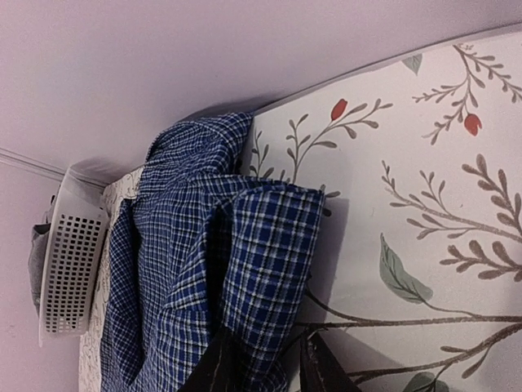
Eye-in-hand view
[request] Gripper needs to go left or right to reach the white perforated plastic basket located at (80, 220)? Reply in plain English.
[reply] To bring the tool in line with the white perforated plastic basket located at (80, 220), nudge it left.
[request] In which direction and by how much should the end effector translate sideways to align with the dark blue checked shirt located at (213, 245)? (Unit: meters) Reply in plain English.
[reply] The left-right offset of the dark blue checked shirt located at (213, 245) with respect to the end effector is 0.023 m left.
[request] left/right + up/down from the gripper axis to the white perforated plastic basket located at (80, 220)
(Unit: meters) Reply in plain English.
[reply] To center the white perforated plastic basket located at (80, 220) on the tool axis, the gripper moves 0.313 m left and 0.125 m down.
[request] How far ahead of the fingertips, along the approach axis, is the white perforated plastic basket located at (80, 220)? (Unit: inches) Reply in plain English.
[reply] Along the tool axis, the white perforated plastic basket located at (80, 220) sits beyond the tool tip by 11.4 in.
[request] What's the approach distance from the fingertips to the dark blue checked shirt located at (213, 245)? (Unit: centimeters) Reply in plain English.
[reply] To be level with the dark blue checked shirt located at (213, 245), the gripper must still advance 3.6 cm.
